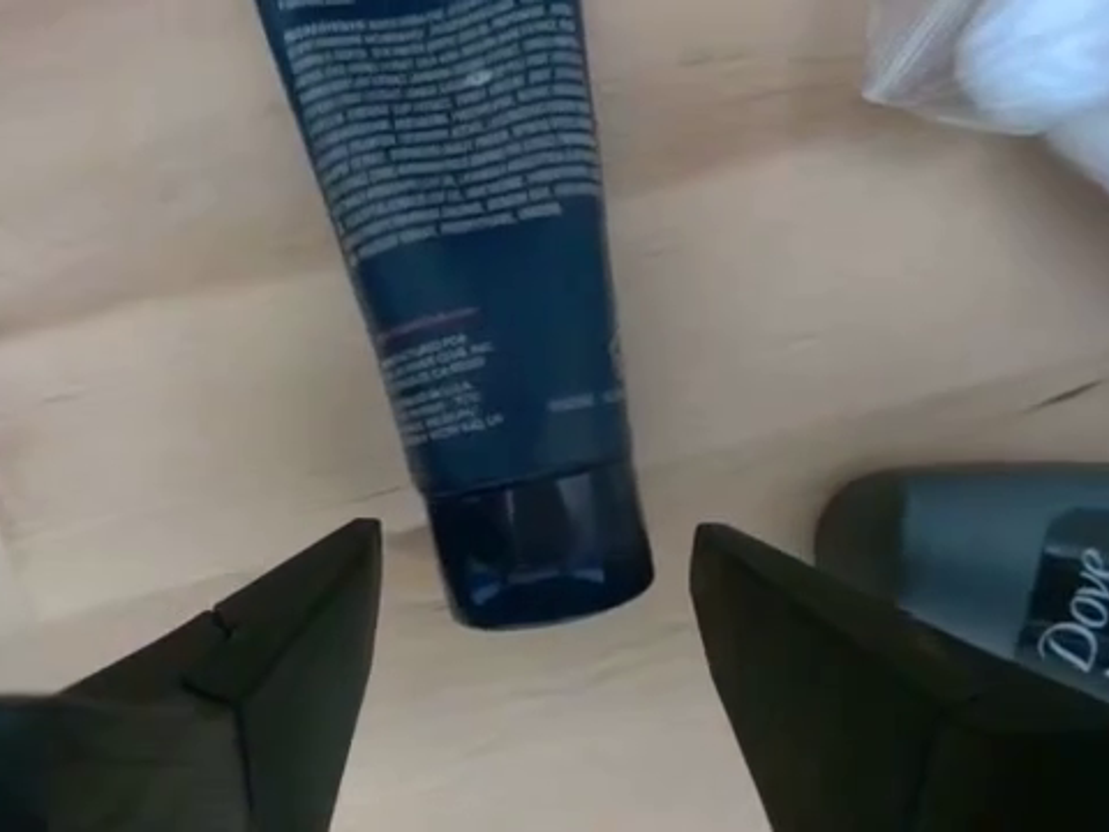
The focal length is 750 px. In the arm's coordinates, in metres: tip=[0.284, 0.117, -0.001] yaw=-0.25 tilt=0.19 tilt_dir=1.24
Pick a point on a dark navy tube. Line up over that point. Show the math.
Dark navy tube: pixel (437, 84)
Going straight down, the gripper lands at: (553, 547)
Offset right in the picture ≈ -0.016 m
Offset up in the picture ≈ 0.062 m
Picture right, in the arm's axes = (cos(yaw), sin(yaw)) = (cos(-0.25), sin(-0.25)) = (0.969, -0.247)
Picture up, in the arm's axes = (-sin(yaw), cos(yaw)) = (0.247, 0.969)
Move = offset right · picture right + offset up · picture up = -0.016 · (0.969, -0.247) + 0.062 · (0.247, 0.969) = (0.000, 0.064) m
Target = tip + move = (0.284, 0.117) + (0.000, 0.064) = (0.284, 0.181) m
Length of the move = √(0.000² + 0.064²) = 0.064 m
Lined up before the move (within 0.02 m)? 0.064 ≥ 0.02, so no
